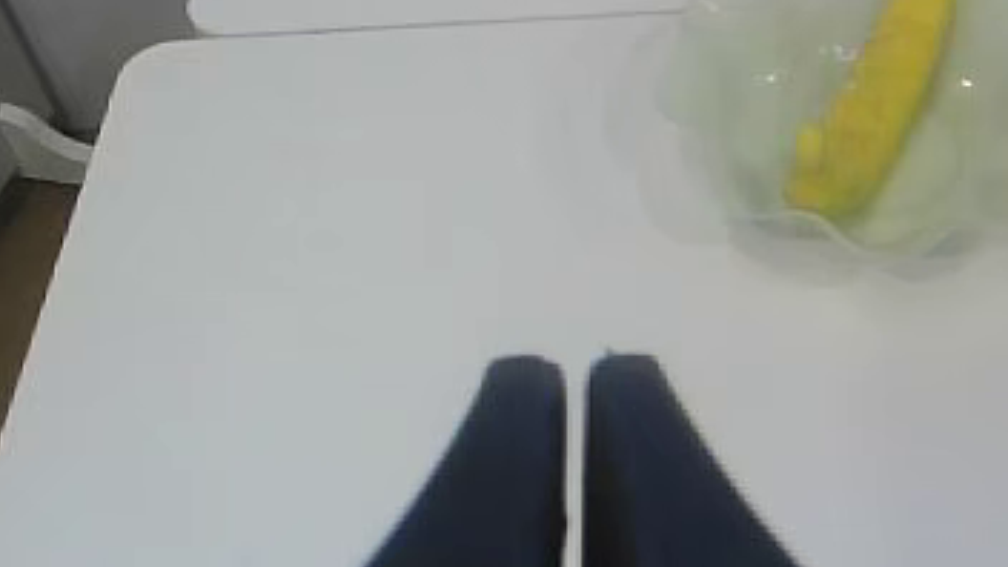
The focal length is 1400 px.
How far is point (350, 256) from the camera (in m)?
0.71
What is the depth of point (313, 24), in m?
0.84
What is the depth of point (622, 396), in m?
0.11
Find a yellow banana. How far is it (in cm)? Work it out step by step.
Location: (846, 150)
Endpoints: (851, 68), (918, 113)
Span in pixels = sqrt((918 - 851)^2 + (113 - 68)^2) = 81 px
True span ≈ 3.9 cm
Depth = focal length * true span / span in pixels = 1400 * 3.9 / 81 = 67.4 cm
